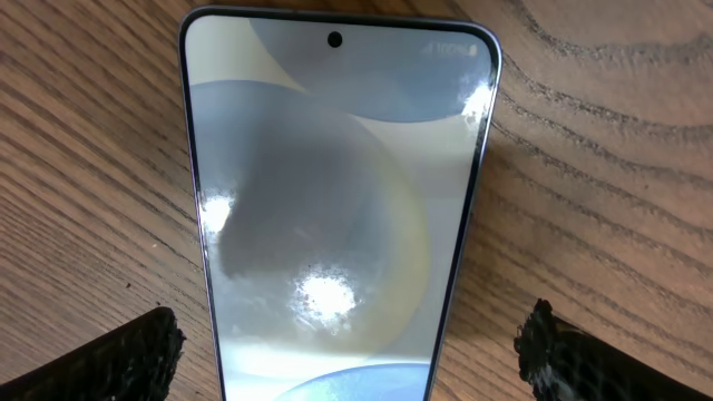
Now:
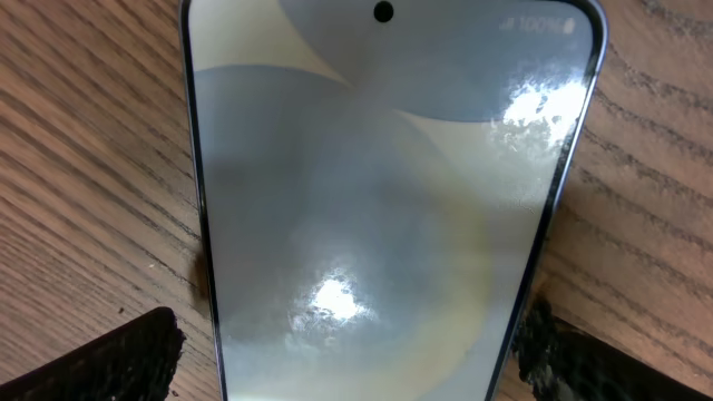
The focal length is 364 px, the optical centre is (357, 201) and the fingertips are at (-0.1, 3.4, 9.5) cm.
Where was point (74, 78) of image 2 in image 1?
[90, 90]
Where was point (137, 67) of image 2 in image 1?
[143, 81]
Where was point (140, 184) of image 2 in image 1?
[145, 176]
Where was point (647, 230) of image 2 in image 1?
[555, 206]
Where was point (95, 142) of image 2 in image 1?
[107, 142]
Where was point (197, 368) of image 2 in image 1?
[194, 335]
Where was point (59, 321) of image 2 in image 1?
[74, 296]
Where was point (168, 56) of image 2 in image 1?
[169, 72]
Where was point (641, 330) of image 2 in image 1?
[558, 290]
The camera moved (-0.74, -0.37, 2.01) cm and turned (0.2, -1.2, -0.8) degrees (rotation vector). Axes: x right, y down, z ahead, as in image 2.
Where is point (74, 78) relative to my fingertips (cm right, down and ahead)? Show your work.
Match in image 1: (90, 90)
Lens distortion: small
Corrected for the turn = (90, 90) rotated by (-0.2, 1.2, 0.8) degrees = (103, 89)
Disparity in x = 103 − 74 = 29 px
Pixels from centre = 103 − 357 = -254 px
Depth = (focal length × move right − pixels from centre × move ahead) / disparity = (364 × (-0.74) − (-254) × 2.01) / 29 = (-269.36 − (-510.54)) / 29 = 241.18 / 29 = 8.3 cm
Right of the camera = (x − centre x) × depth / focal length = (74 − 357) × 8.3 / 364 = -6.5 cm
Down from the camera = (y − centre y) × depth / focal length = (78 − 201) × 8.3 / 364 = -2.8 cm
From the fingertips = (right, down, depth) − fingertips = (-6.5, -2.8, 8.3) − (-0.1, 3.4, 9.5) = (-6.4, -6.2, -1.2) cm
Is that point where the fingertips would close? no
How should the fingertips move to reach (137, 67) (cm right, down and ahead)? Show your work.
Match in image 1: (143, 81)
Lens distortion: small
Corrected for the turn = (143, 81) rotated by (-0.2, 1.2, 0.8) degrees = (155, 81)
Disparity in x = 155 − 137 = 18 px
Pixels from centre = 155 − 357 = -202 px
Depth = (focal length × move right − pixels from centre × move ahead) / disparity = (364 × (-0.74) − (-202) × 2.01) / 18 = (-269.36 − (-406.02)) / 18 = 136.66 / 18 = 7.6 cm
Right of the camera = (x − centre x) × depth / focal length = (137 − 357) × 7.6 / 364 = -4.6 cm
Down from the camera = (y − centre y) × depth / focal length = (67 − 201) × 7.6 / 364 = -2.8 cm
From the fingertips = (right, down, depth) − fingertips = (-4.6, -2.8, 7.6) − (-0.1, 3.4, 9.5) = (-4.5, -6.2, -1.9) cm
Is that point where the fingertips would close? no
